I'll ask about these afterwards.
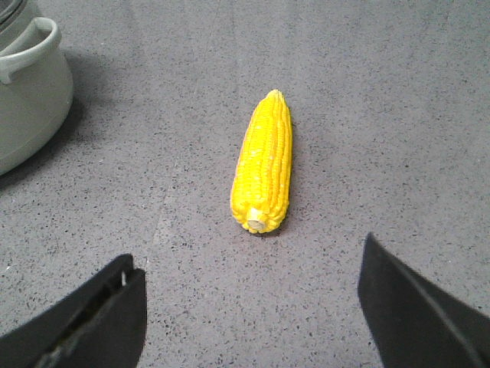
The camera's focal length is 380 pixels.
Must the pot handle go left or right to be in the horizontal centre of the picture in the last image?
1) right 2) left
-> 1) right
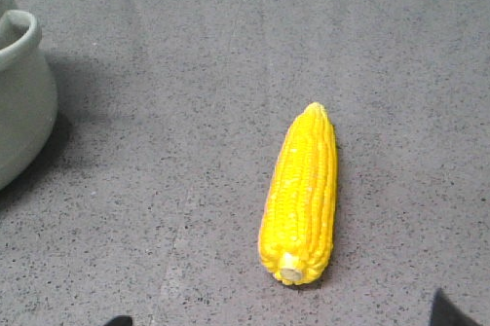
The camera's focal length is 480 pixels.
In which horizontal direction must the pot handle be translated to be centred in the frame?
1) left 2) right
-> 2) right
